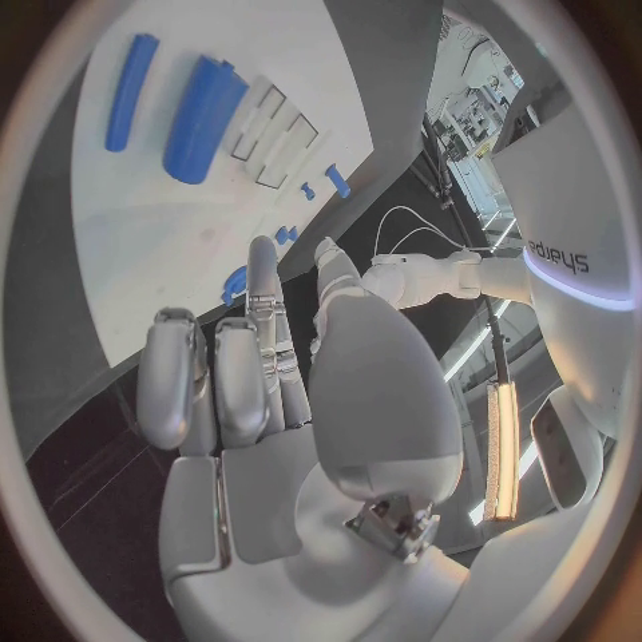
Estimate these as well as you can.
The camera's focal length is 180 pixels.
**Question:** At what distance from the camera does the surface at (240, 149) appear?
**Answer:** 11.1 centimetres

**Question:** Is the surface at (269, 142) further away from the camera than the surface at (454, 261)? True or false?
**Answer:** false

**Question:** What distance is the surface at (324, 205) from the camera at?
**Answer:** 36.6 centimetres

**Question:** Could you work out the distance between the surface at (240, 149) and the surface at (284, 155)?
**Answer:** 4.6 centimetres

